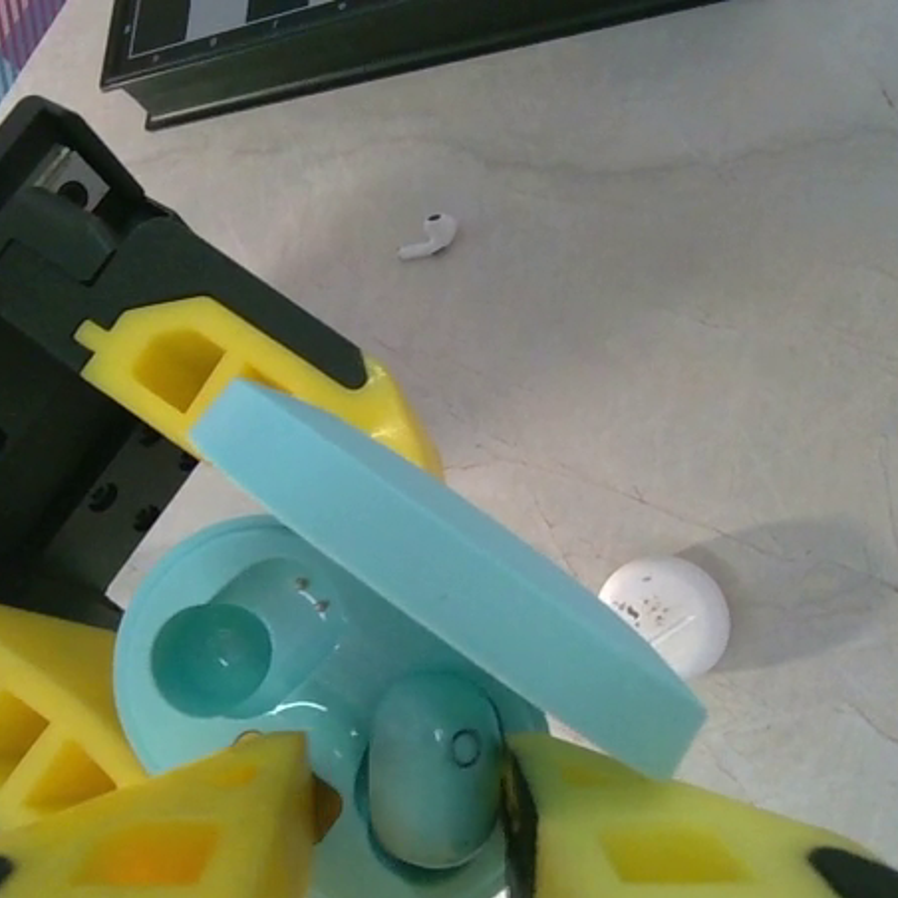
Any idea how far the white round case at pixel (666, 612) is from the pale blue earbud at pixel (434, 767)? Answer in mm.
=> 229 millimeters
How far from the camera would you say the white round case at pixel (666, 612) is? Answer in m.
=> 0.293 meters
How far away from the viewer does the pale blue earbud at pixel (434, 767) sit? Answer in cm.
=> 8.7 centimeters
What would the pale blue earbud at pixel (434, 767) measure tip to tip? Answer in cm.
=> 2.2 centimeters
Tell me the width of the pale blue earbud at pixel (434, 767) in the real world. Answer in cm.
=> 1.5 centimeters
